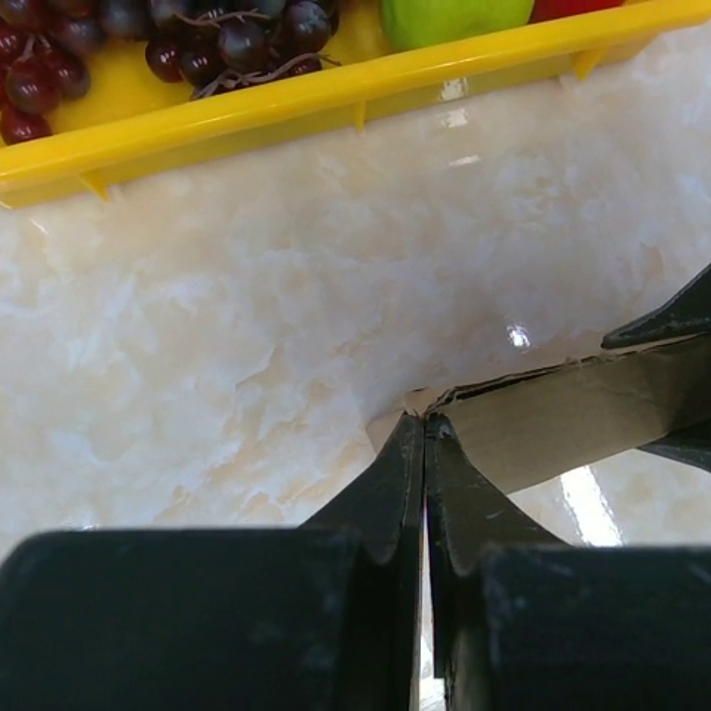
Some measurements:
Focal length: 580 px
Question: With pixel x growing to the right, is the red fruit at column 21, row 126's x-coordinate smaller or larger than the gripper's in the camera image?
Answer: Smaller.

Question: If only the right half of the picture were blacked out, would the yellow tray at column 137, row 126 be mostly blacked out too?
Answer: No.

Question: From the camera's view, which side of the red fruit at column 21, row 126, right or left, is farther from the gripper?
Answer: Left.

